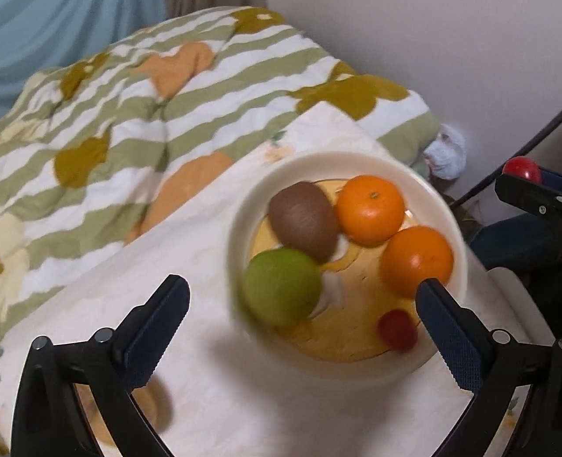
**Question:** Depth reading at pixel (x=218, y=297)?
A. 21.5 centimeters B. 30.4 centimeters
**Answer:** A

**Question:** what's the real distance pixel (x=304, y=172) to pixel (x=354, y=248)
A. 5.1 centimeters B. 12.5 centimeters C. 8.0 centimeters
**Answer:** C

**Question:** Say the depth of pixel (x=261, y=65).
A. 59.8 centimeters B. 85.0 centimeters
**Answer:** A

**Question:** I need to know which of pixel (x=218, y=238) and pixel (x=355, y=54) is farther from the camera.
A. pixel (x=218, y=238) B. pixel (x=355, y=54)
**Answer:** B

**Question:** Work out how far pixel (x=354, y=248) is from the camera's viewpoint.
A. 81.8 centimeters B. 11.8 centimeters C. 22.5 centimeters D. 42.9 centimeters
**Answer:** C

